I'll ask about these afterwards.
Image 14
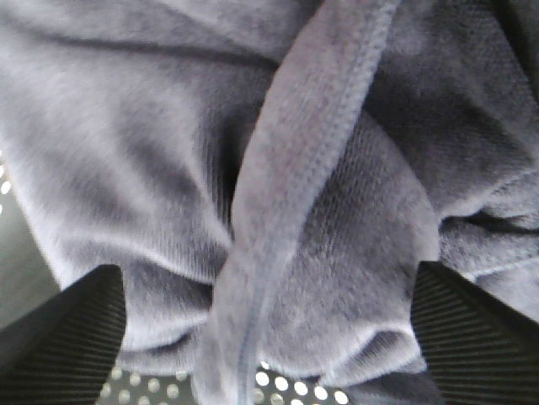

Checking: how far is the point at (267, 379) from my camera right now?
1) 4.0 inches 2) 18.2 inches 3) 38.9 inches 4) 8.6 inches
4
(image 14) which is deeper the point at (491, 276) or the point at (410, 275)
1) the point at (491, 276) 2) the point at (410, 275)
1
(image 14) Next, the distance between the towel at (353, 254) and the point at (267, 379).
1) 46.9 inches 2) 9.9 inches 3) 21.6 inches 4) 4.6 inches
4
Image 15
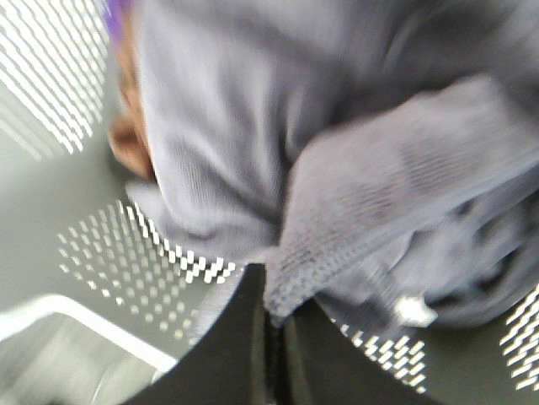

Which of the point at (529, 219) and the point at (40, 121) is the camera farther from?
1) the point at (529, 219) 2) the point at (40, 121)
2
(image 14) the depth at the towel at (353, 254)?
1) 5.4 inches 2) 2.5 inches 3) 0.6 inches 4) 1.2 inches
1
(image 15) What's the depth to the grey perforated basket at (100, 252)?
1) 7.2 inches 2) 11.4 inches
2
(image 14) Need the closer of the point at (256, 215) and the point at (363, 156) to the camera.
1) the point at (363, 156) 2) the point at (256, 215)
2
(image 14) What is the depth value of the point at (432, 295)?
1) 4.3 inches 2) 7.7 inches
1
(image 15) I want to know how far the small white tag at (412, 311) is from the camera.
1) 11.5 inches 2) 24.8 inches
1
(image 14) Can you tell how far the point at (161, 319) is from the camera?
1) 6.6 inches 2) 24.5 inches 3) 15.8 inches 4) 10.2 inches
1
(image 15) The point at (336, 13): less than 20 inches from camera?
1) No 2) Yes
2
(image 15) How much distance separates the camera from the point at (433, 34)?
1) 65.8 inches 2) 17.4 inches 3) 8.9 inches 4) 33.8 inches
3
